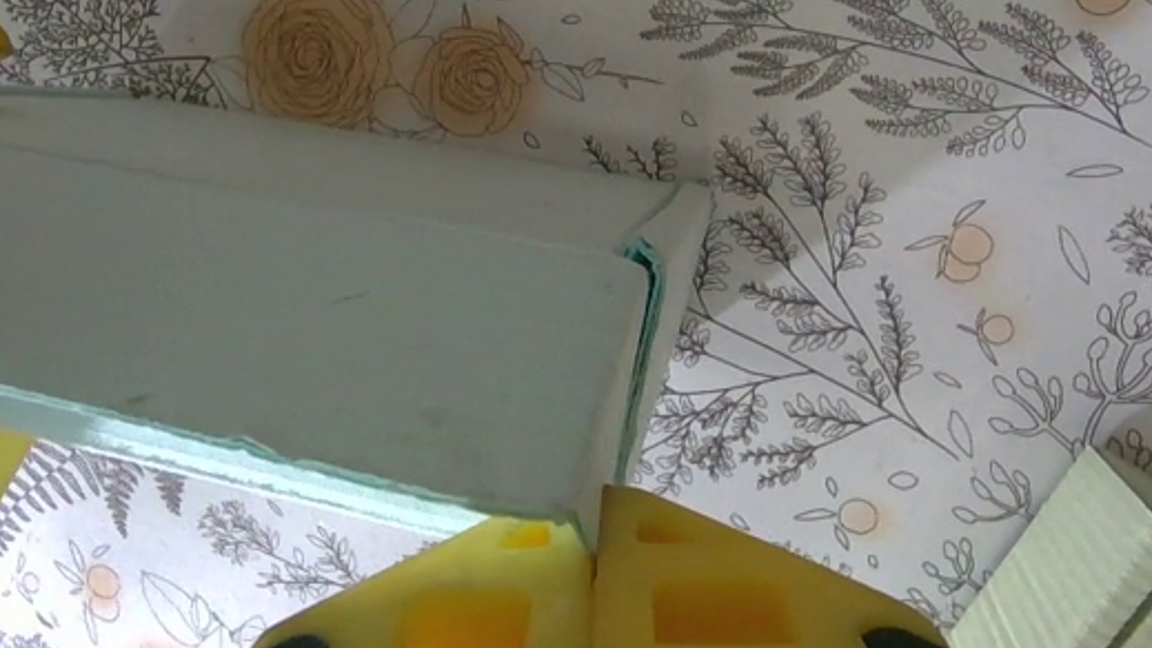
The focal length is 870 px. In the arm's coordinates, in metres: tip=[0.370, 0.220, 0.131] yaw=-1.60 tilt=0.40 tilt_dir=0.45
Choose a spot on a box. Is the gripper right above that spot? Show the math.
Box: pixel (380, 329)
Going straight down, the gripper lands at: (677, 316)
Offset right in the image ≈ -0.021 m
Offset up in the image ≈ 0.023 m
Image right, in the arm's axes = (cos(yaw), sin(yaw)) = (cos(-1.60), sin(-1.60)) = (-0.029, -1.000)
Image up, in the arm's axes = (-sin(yaw), cos(yaw)) = (1.000, -0.029)
Move = offset right × image right + offset up × image up = -0.021 × (-0.029, -1.000) + 0.023 × (1.000, -0.029) = (0.024, 0.020) m
Target = tip + move = (0.370, 0.220) + (0.024, 0.020) = (0.394, 0.240) m
Distance to move = √(0.024² + 0.020²) = 0.031 m
Lined up (within 0.02 m)? 0.031 ≥ 0.02, so no
